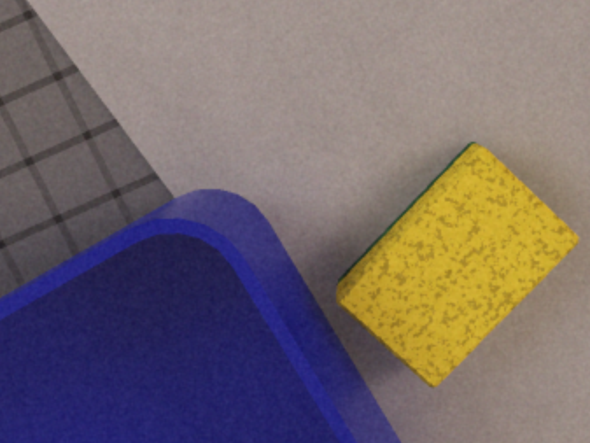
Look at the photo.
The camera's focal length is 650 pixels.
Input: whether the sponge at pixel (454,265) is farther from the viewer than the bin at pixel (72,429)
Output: no
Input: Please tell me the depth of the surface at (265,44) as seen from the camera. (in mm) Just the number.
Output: 268
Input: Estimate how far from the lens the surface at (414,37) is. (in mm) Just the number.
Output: 261
